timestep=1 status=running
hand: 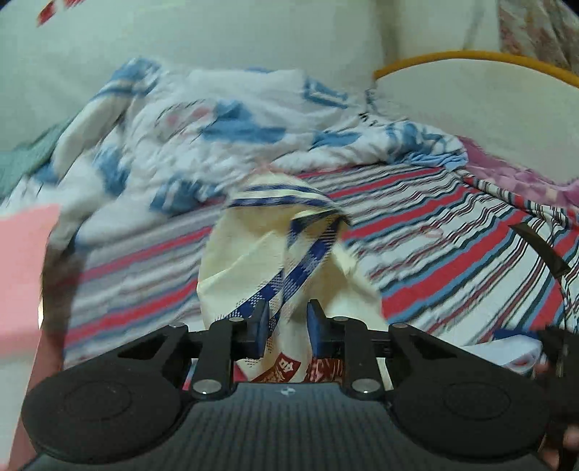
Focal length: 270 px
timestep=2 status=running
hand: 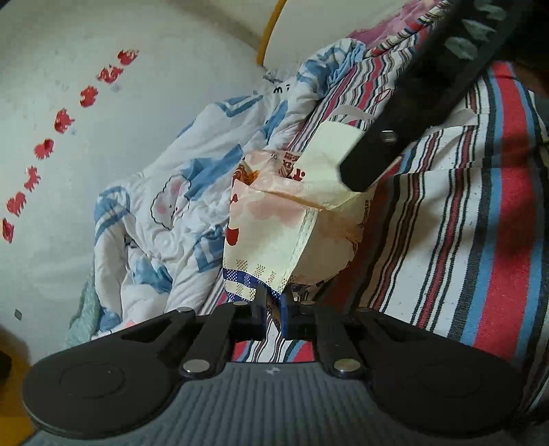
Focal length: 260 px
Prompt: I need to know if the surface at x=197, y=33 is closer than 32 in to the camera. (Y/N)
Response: N

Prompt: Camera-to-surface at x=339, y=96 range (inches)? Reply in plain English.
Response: That's 23.9 in.

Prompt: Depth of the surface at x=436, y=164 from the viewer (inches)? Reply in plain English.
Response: About 8.5 in from the camera.

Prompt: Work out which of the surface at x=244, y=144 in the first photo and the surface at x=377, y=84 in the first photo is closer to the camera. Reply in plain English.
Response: The surface at x=244, y=144 in the first photo is in front.

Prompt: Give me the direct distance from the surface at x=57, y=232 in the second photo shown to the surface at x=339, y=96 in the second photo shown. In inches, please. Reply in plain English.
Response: About 61.6 in apart.

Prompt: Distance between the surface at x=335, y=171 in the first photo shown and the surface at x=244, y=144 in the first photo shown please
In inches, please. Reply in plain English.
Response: Estimated: 10.1 in.

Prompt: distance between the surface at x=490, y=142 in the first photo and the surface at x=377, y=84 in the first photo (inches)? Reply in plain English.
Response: approx 29.7 in

